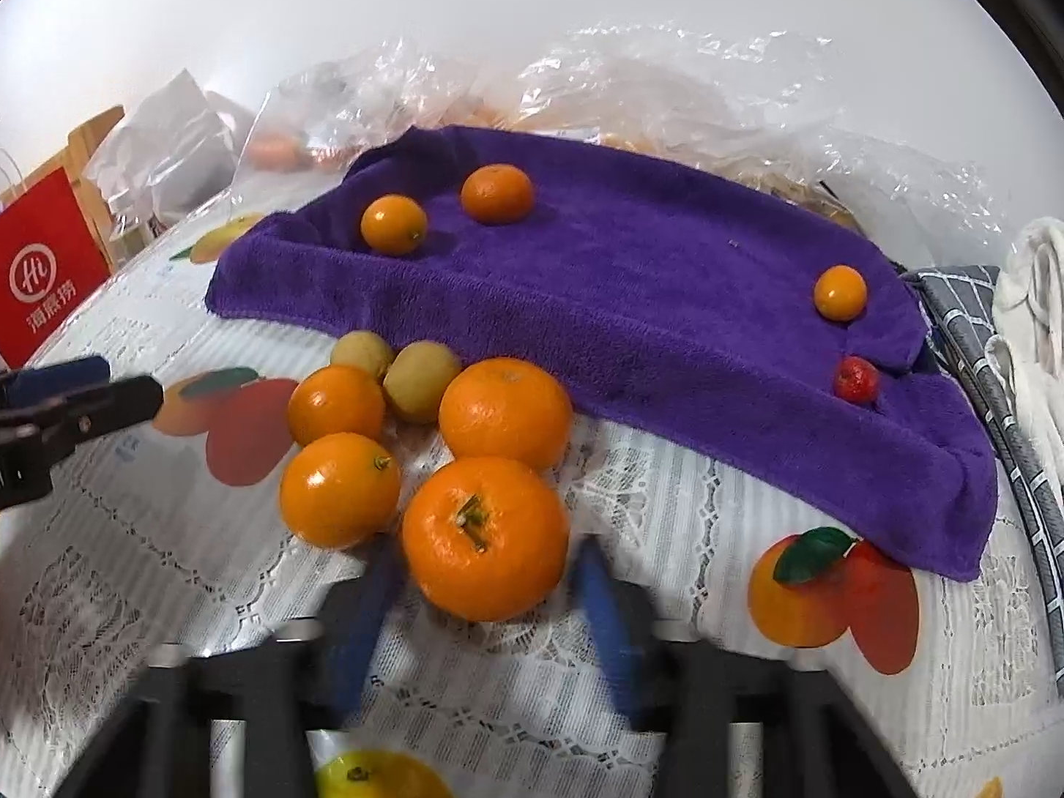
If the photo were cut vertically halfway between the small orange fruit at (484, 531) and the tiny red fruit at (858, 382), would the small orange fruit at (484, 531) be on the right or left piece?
left
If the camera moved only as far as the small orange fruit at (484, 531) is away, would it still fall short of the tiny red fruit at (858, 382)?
yes
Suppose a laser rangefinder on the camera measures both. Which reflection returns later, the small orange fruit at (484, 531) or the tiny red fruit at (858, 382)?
the tiny red fruit
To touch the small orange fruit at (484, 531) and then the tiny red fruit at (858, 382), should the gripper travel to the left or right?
right
